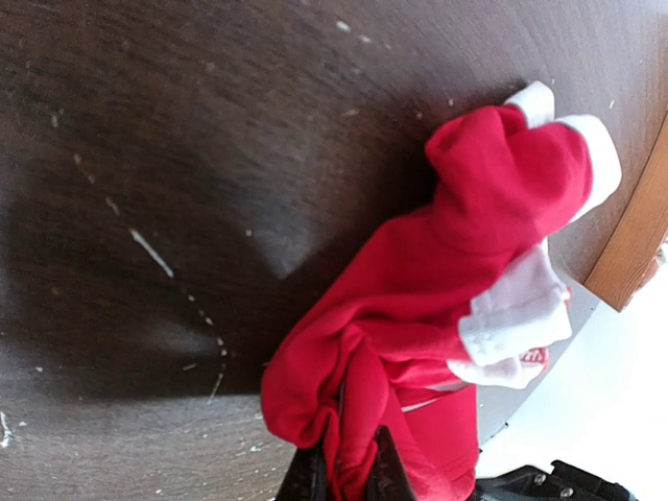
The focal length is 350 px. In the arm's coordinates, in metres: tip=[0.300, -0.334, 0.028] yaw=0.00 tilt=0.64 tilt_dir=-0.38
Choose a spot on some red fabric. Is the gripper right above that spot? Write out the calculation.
Red fabric: at (381, 331)
Going straight down, the gripper lands at: (310, 391)
Error right in the image ≈ 0.014 m
Error up in the image ≈ 0.035 m
Image right, in the arm's axes = (cos(yaw), sin(yaw)) = (cos(0.00), sin(0.00)) = (1.000, 0.000)
Image up, in the arm's axes = (-sin(yaw), cos(yaw)) = (0.000, 1.000)
Move = error right · image right + error up · image up = 0.014 · (1.000, 0.000) + 0.035 · (0.000, 1.000) = (0.014, 0.035) m
Target = tip + move = (0.300, -0.334) + (0.014, 0.035) = (0.314, -0.299) m
Length of the move = √(0.014² + 0.035²) = 0.038 m
Lined up (within 0.02 m)? 0.038 ≥ 0.02, so no
